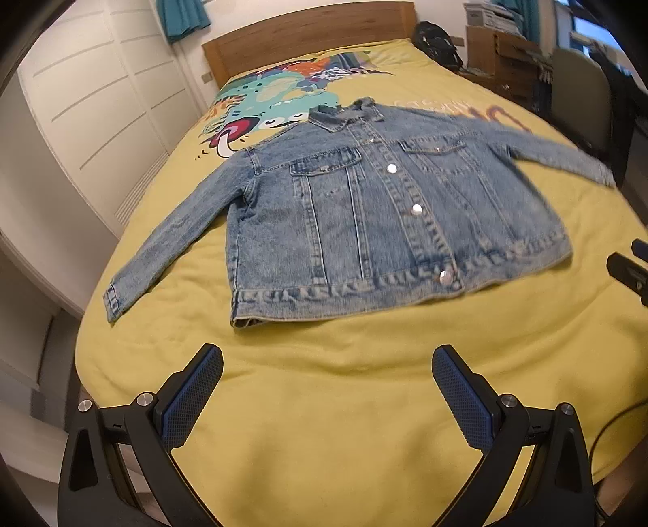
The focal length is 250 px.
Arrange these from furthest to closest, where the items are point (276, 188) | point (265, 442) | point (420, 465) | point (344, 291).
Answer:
1. point (276, 188)
2. point (344, 291)
3. point (265, 442)
4. point (420, 465)

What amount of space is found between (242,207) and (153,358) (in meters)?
0.282

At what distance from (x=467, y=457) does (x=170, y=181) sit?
87.8cm

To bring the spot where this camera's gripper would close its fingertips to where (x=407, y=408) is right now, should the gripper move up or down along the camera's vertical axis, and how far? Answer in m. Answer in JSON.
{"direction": "down", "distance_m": 0.093}

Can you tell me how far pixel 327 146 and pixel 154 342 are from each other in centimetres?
47.2

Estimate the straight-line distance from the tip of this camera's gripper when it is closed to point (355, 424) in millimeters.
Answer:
132

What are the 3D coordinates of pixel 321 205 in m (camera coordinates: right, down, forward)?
(-0.005, -0.099, 0.360)

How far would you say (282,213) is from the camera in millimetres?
366

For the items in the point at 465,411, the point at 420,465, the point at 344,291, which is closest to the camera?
the point at 465,411

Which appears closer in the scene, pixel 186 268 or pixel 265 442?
pixel 265 442

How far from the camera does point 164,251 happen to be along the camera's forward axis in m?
0.393

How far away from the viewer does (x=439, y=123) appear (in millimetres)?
445

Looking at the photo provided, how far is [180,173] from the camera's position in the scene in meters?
0.627

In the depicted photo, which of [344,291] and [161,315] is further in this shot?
[161,315]

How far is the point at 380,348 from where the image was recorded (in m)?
0.242

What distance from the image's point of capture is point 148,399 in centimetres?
6.3

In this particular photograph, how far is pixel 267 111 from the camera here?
749 mm

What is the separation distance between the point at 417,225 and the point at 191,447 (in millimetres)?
396

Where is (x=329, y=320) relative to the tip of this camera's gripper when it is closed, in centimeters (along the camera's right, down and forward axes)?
(0.5, 1.6, 13.5)

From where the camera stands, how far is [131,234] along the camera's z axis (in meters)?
0.510

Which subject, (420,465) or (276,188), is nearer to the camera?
(420,465)

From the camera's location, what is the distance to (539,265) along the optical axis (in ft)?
0.762

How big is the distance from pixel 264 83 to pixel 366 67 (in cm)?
59.0

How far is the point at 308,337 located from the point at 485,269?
0.219 m

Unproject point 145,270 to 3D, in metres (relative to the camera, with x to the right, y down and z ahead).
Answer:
(-0.341, -0.005, 0.387)

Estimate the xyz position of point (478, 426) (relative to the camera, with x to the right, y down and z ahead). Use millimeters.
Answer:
(52, 52, 61)

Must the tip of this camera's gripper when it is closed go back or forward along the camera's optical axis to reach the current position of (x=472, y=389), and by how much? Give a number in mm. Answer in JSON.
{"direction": "back", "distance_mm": 58}
